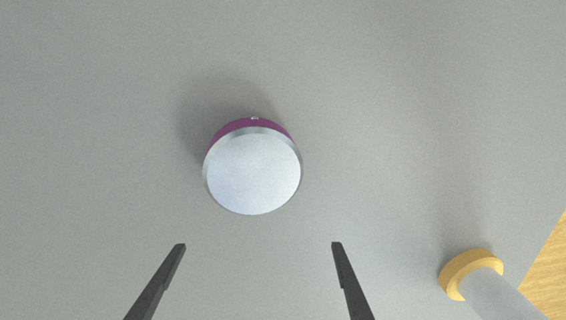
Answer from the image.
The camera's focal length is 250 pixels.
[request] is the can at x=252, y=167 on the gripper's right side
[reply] Nope
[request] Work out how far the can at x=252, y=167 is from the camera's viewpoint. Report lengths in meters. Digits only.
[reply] 0.203
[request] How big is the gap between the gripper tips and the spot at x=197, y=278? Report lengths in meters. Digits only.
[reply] 0.192
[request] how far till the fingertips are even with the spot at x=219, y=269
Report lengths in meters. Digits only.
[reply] 0.101
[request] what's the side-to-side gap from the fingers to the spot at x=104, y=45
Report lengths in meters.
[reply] left by 0.113
